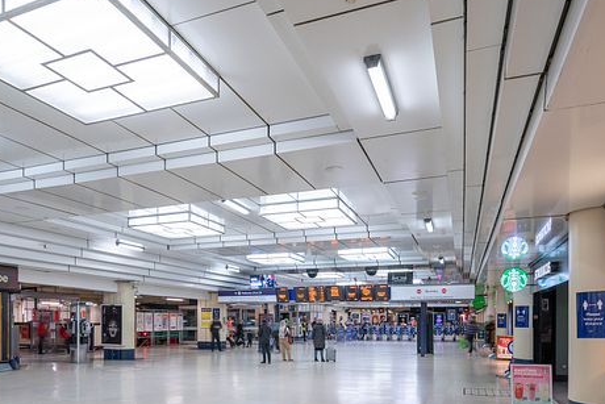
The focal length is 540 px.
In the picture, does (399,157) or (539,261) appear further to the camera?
(539,261)

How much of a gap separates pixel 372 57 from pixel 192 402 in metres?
6.93

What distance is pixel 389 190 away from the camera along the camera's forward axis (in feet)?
26.8

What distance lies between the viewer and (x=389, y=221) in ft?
37.6

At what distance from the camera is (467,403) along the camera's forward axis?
9279 millimetres

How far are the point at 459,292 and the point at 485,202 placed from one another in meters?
11.6

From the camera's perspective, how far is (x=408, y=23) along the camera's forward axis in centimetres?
378

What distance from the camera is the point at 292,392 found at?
10.1m

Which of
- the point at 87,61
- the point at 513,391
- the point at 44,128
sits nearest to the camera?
the point at 87,61

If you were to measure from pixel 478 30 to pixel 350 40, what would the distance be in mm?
845

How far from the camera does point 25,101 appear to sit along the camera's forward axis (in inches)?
209

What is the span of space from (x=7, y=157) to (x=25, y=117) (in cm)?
174

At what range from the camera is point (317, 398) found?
9.45 m

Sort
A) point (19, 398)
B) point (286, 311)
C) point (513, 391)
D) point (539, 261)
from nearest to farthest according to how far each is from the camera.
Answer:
point (513, 391) < point (19, 398) < point (539, 261) < point (286, 311)

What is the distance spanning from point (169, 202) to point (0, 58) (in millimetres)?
4658

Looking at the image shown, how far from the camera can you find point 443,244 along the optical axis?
536 inches

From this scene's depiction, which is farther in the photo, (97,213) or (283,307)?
(283,307)

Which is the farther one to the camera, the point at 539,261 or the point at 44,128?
the point at 539,261

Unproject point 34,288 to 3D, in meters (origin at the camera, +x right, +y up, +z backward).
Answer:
(-10.52, -3.41, -20.29)

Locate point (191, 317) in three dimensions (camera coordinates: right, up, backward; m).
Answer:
(-6.07, -6.31, -28.49)

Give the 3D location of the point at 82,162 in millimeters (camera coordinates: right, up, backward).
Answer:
(-2991, 529, -7169)

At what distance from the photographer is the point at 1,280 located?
13.7 meters

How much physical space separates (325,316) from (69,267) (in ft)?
85.7
